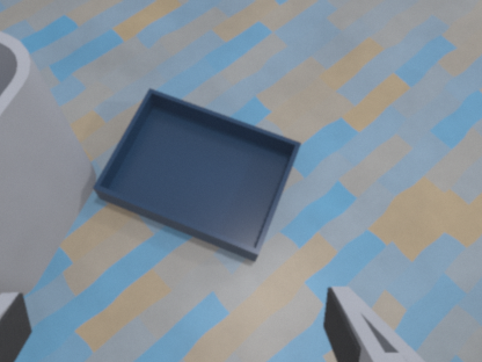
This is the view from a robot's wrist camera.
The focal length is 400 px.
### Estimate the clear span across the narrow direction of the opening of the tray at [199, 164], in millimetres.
around 71 mm

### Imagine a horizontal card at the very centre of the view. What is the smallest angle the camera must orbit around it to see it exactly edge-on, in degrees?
around 65°

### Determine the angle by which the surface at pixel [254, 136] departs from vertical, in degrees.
around 3°

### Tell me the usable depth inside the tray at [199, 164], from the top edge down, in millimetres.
around 14 mm

